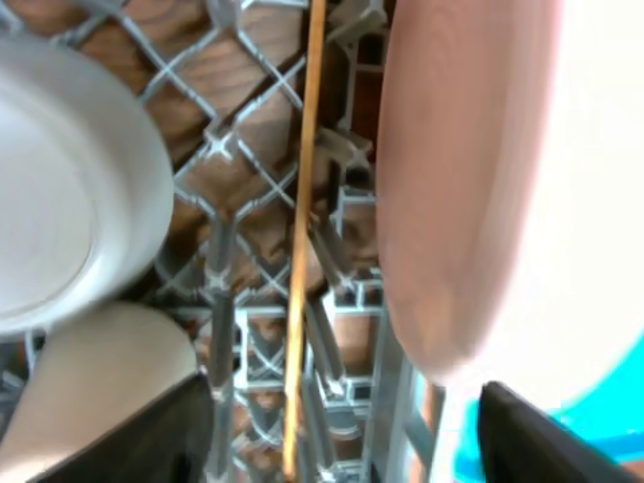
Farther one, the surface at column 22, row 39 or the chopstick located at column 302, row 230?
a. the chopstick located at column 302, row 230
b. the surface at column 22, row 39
a
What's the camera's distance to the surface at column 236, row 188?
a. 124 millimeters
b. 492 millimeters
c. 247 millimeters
c
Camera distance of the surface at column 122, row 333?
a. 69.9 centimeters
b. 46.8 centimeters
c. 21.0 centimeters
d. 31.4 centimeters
c
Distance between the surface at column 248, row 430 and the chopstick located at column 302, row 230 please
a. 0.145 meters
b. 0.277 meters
a
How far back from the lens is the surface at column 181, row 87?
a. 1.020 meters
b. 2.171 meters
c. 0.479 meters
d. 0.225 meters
d
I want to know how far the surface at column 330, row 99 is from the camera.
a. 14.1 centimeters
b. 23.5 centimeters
b
